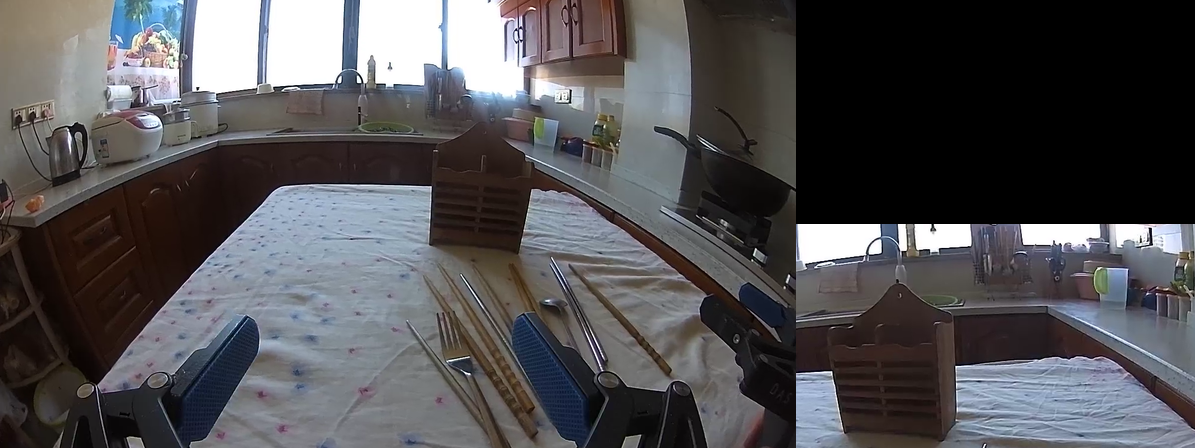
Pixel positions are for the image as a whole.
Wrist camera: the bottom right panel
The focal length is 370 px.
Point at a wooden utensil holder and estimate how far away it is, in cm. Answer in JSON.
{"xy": [895, 375], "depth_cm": 43.5}
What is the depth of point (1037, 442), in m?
0.41
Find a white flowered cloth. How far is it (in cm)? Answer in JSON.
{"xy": [1062, 411], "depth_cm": 49.7}
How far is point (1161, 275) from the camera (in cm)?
139.7
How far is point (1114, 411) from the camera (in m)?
0.48
